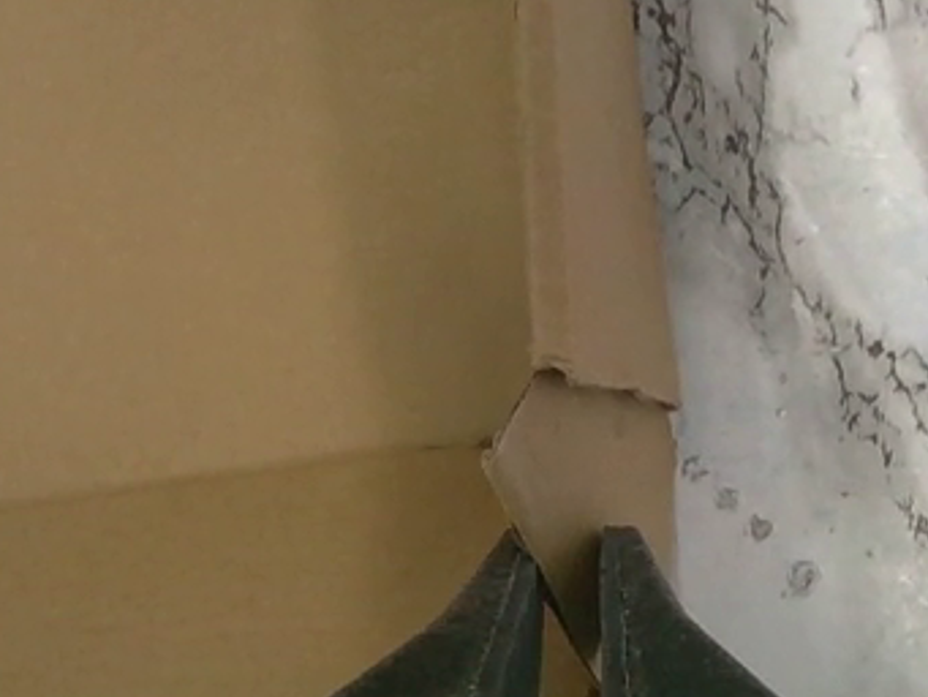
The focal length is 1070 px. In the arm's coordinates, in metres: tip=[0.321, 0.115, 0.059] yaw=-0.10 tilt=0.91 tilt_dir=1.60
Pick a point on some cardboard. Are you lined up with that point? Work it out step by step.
Cardboard: at (205, 249)
Spot straight below the gripper: (579, 553)
Gap right in the picture ≈ -0.087 m
Gap up in the picture ≈ 0.057 m
Picture right, in the arm's axes = (cos(yaw), sin(yaw)) = (cos(-0.10), sin(-0.10)) = (0.995, -0.100)
Picture up, in the arm's axes = (-sin(yaw), cos(yaw)) = (0.100, 0.995)
Move = gap right × picture right + gap up × picture up = -0.087 × (0.995, -0.100) + 0.057 × (0.100, 0.995) = (-0.081, 0.065) m
Goal = tip + move = (0.321, 0.115) + (-0.081, 0.065) = (0.240, 0.180) m
Distance to move = √((-0.081)² + 0.065²) = 0.104 m
Lined up (within 0.02 m)? 0.104 ≥ 0.02, so no
